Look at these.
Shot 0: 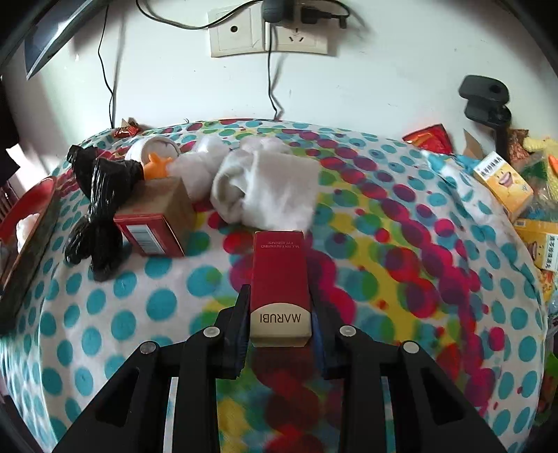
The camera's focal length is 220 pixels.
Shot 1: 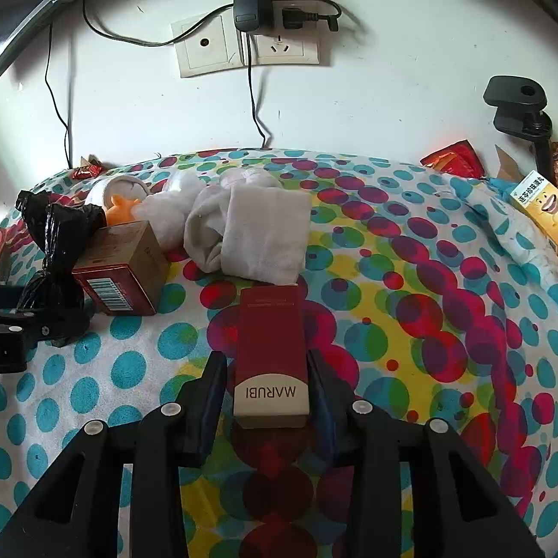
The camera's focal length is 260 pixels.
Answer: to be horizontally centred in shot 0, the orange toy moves right.
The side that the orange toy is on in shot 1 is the left.
